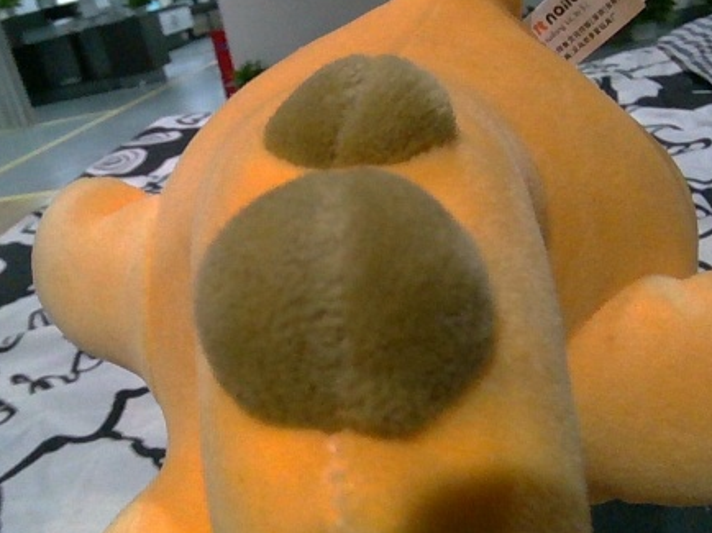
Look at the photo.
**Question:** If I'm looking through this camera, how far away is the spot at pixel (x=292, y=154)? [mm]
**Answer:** about 63 mm

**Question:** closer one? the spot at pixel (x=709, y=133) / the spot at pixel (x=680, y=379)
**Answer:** the spot at pixel (x=680, y=379)

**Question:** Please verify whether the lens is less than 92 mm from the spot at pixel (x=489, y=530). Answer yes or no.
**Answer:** yes

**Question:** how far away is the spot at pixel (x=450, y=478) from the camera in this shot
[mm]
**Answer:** about 56 mm

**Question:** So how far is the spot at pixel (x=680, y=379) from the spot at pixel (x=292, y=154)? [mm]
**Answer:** about 81 mm

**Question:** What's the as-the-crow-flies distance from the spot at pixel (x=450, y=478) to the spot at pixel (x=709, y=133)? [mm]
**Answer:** about 890 mm

